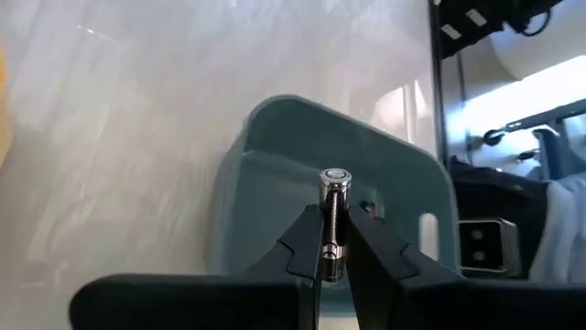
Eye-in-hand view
Input: Tell me the distance from the camera to the small silvery battery near column 333, row 213. Use centimeters. Leave out the unit.
Output: 9.4
Input: depth from camera for the surface at column 17, row 249
Use centimeters. Leave out the unit.
Output: 12.4
Input: Next, the distance between the surface at column 77, row 244 and the small silvery battery near column 333, row 213. Use centimeters. Leave out the unit.
Output: 12.1
Input: How far is the surface at column 549, row 206 away from the surface at column 28, row 142? Use centimeters. Leave out the unit.
Output: 77.5
Input: How far off is the surface at column 77, row 244 from whoever took this picture? Use centimeters. Leave out the unit.
Output: 13.5
Input: How far does the surface at column 28, row 142 lie from the point of view of this shot? Use centimeters. Leave out the unit.
Output: 13.3
Input: Which is closest to the camera between the surface at column 549, row 206 and the surface at column 146, row 192?
Output: surface at column 146, row 192
